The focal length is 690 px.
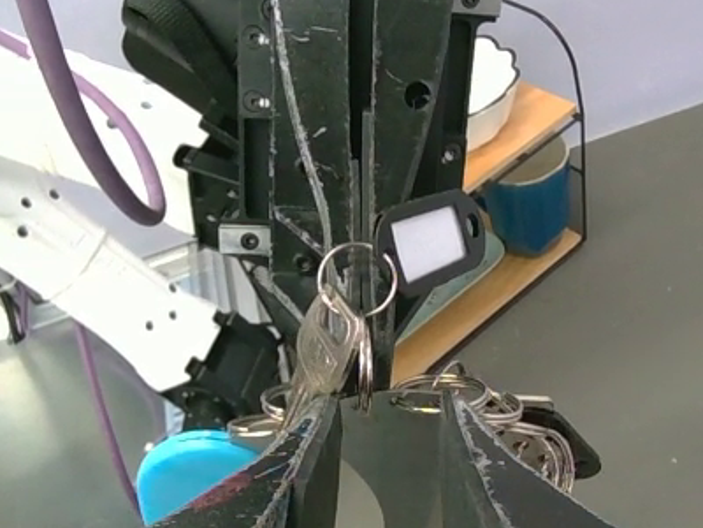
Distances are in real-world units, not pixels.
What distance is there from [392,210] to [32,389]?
702 mm

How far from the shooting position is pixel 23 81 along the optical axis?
35.9 centimetres

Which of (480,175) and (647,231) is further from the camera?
(647,231)

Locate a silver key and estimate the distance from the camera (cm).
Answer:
[318,347], 15.9 cm

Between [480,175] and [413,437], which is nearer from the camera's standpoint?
[413,437]

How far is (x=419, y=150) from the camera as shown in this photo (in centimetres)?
18.3

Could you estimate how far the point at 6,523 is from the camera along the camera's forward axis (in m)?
0.644

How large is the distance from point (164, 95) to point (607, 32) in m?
0.614

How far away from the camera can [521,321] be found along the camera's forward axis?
66.0 cm

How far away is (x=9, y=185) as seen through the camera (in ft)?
1.511

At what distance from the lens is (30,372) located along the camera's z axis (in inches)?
30.62

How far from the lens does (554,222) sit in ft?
2.156

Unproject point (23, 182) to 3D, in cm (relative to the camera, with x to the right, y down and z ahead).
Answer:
(-21.1, -5.2, 46.5)

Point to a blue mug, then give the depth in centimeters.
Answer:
(528, 203), 62.2 centimeters

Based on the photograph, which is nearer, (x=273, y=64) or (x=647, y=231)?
(x=273, y=64)

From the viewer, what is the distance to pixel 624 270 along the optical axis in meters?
0.671

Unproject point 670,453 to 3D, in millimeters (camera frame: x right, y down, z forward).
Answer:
(259, 153, 530)

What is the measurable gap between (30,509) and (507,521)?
0.680m

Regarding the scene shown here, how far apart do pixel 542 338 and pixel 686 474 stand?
17.8 centimetres
